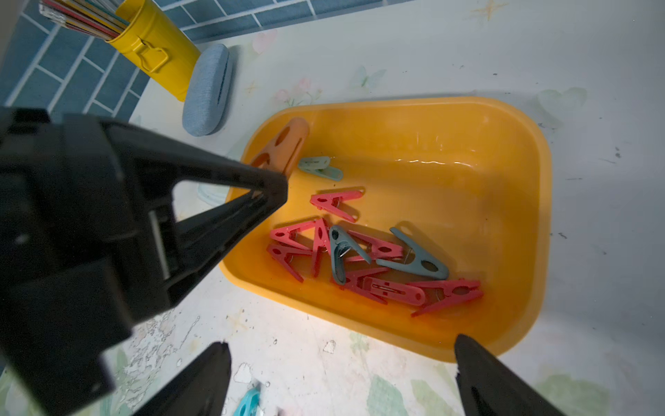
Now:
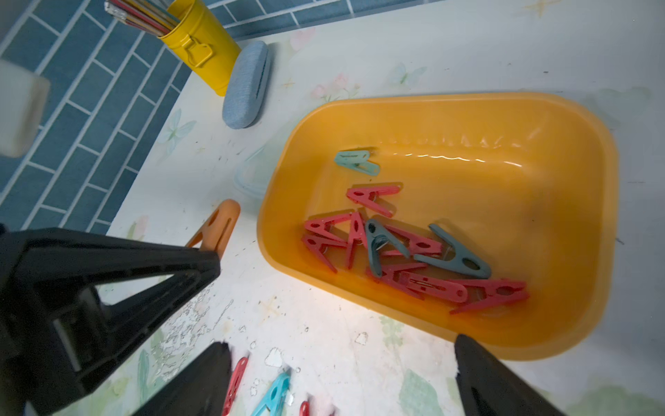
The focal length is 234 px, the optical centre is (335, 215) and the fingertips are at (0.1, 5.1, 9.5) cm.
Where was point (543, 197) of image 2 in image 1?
[493, 196]
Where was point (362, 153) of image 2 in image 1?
[323, 159]
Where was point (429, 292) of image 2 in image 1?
[391, 296]
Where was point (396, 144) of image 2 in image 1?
[357, 148]
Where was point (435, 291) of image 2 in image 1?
[396, 295]
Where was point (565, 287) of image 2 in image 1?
[511, 285]
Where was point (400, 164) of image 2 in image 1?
[362, 168]
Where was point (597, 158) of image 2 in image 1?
[532, 160]
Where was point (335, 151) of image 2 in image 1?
[298, 157]
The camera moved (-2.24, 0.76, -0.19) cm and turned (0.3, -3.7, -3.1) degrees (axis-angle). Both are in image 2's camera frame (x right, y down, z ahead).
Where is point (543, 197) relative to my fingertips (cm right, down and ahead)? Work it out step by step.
Match in image 1: (493, 196)
Lens distortion: small
Corrected for the turn = (493, 196) rotated by (-0.3, 3.7, 3.1) degrees = (517, 206)
Shift in x = 517 - 543 = -26 px
Pixels from centre = 517 - 335 = 182 px
Depth = (focal length × move right - pixels from centre × move ahead) / shift = (234 × (-2.24) - 182 × (-0.19)) / (-26) = (-524.16 - (-34.58)) / (-26) = -489.58 / (-26) = 18.8 cm
Right of the camera = (x - centre x) × depth / focal length = (543 - 335) × 18.8 / 234 = 16.7 cm
Down from the camera = (y - centre y) × depth / focal length = (197 - 215) × 18.8 / 234 = -1.4 cm
From the fingertips = (right, down, depth) - fingertips = (16.7, -1.4, 18.8) - (0.1, 5.1, 9.5) = (16.6, -6.5, 9.3) cm
Between the fingers? no
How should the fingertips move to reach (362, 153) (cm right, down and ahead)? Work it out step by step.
Match in image 1: (323, 159)
Lens distortion: small
Corrected for the turn = (323, 159) rotated by (-0.3, 3.7, 3.1) degrees = (341, 160)
Shift in x = 341 - 362 = -21 px
Pixels from centre = 341 - 335 = 6 px
Depth = (focal length × move right - pixels from centre × move ahead) / shift = (234 × (-2.24) - 6 × (-0.19)) / (-21) = (-524.16 - (-1.14)) / (-21) = -523.02 / (-21) = 24.9 cm
Right of the camera ≈ 2.9 cm
Down from the camera ≈ -6.1 cm
From the fingertips = (right, down, depth) - fingertips = (2.9, -6.1, 24.9) - (0.1, 5.1, 9.5) = (2.8, -11.2, 15.4) cm
Between the fingers? no
